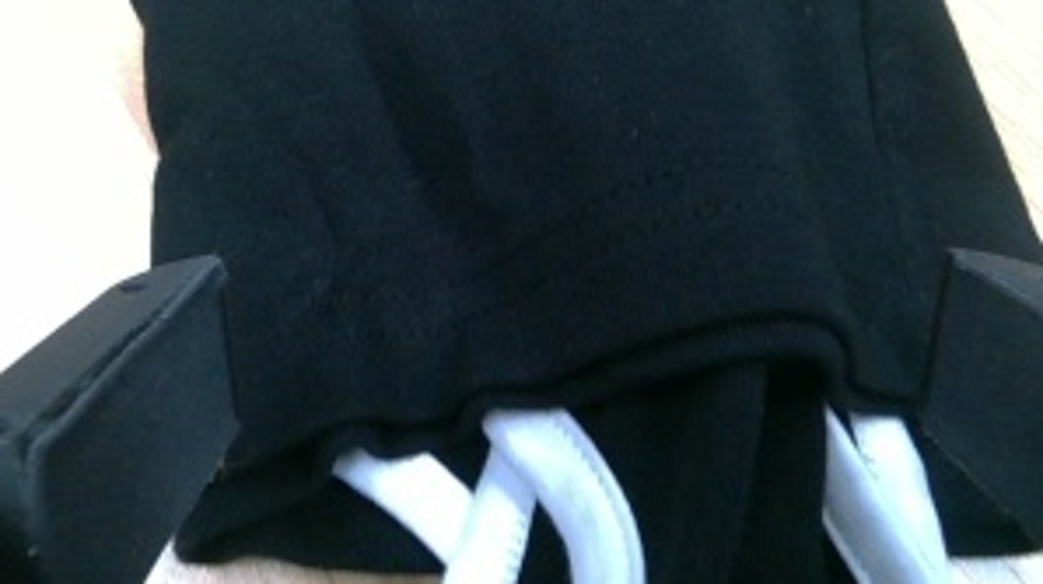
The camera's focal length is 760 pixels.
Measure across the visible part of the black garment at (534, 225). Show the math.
Physical size: about 14.1 cm
Endpoints: (155, 225), (1027, 225)
Size in the image = 1027 - 155 = 872 px
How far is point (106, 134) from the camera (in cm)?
14.3
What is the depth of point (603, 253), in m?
0.097
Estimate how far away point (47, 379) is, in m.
0.062
